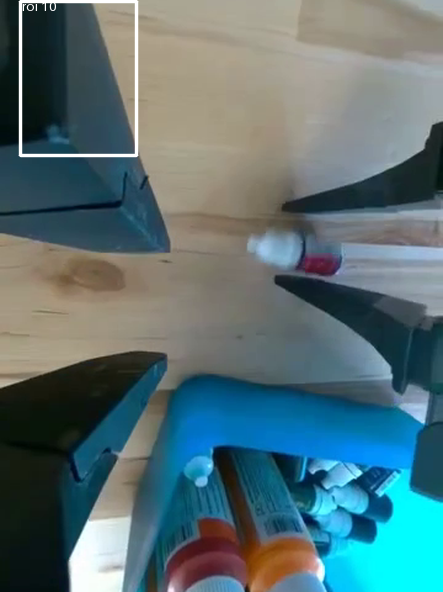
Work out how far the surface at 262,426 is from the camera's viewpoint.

187mm

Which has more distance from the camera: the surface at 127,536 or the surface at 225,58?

the surface at 127,536

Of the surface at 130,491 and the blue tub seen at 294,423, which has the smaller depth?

the blue tub seen at 294,423

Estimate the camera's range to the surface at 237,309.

219mm

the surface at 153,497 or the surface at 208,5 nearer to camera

the surface at 208,5

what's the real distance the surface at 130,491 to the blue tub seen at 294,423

114mm

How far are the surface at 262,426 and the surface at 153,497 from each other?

62mm

